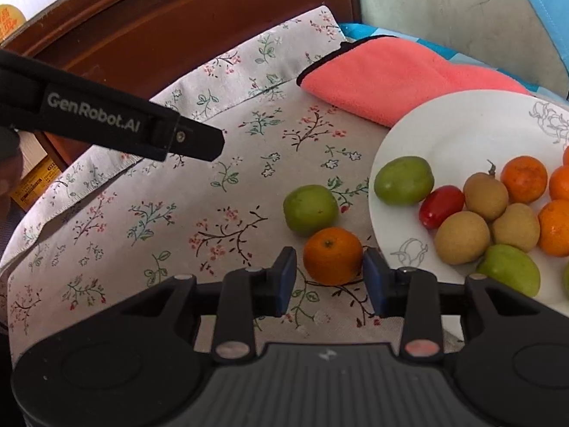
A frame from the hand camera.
Q: What's the minimum gripper opening that fits around the fruit located at (404, 182)?
A: Approximately 34 millimeters.
Q: How far is the white plate located at (457, 131) to the orange located at (332, 256)?
A: Approximately 146 millimeters.
Q: What distance is the fruit located at (404, 182) from the camera at?
A: Approximately 172 millimeters.
Q: Which sits further from the lens, the orange located at (332, 256) or the white plate located at (457, 131)?
A: The white plate.
